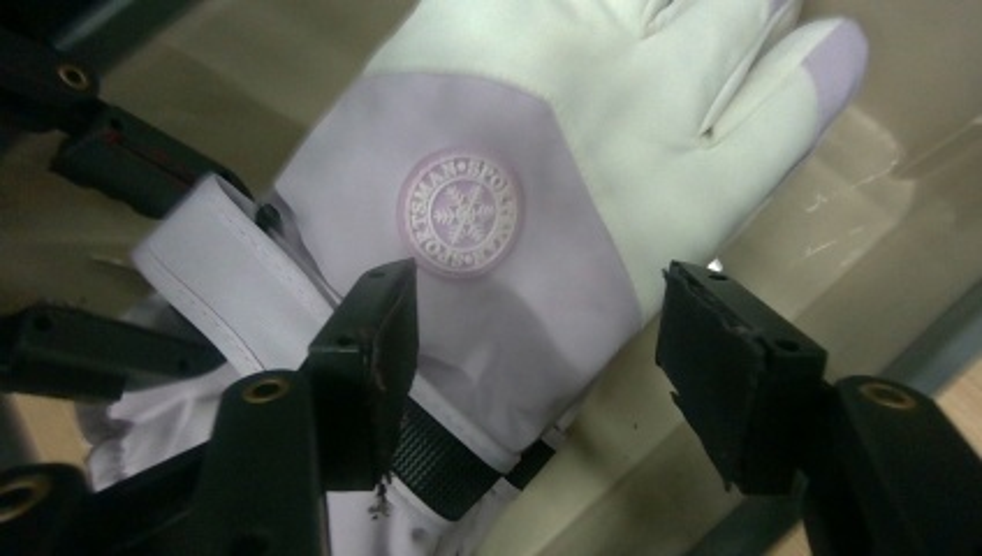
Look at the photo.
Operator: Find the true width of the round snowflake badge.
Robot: roughly 28 mm
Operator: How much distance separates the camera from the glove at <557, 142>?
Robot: roughly 120 mm
